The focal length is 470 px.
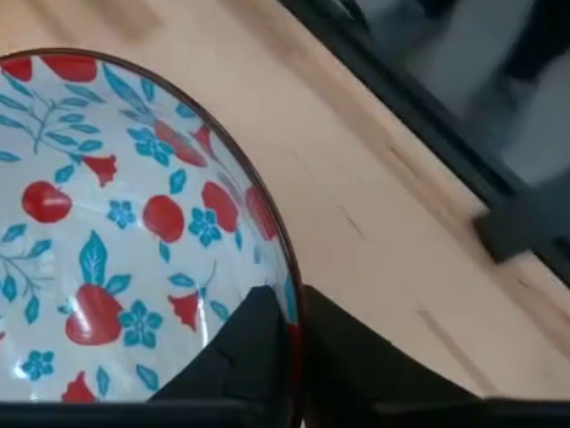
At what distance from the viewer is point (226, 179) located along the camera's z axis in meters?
0.110

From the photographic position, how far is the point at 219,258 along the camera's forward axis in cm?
12.8

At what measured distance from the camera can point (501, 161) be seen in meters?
0.235

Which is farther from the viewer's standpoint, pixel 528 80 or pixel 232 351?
pixel 528 80

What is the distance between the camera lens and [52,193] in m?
0.133

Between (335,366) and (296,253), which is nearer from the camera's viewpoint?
(335,366)

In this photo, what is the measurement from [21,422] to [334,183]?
0.207m

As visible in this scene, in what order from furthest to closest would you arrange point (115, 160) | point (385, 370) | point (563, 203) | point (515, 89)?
point (515, 89)
point (563, 203)
point (115, 160)
point (385, 370)

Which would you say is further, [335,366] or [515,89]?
[515,89]

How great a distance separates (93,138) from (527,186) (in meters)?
0.197

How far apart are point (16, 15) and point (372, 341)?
11.15 inches

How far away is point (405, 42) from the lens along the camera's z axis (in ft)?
0.821

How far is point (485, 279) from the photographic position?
0.221m

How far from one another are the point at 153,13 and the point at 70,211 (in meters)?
0.165

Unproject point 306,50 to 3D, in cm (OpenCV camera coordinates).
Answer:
(1.1, -8.6, 25.1)

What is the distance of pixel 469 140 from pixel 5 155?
20.3cm

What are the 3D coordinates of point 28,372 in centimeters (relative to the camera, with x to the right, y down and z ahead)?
(-8.1, 5.0, 13.9)

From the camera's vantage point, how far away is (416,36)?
251 millimetres

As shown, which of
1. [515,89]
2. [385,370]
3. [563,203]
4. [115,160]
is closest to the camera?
[385,370]

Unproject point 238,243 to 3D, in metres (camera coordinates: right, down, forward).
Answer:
(-0.012, 0.008, 0.122)

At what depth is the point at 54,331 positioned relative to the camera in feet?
0.469

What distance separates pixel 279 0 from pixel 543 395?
0.757 feet

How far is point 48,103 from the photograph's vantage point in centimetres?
11.5
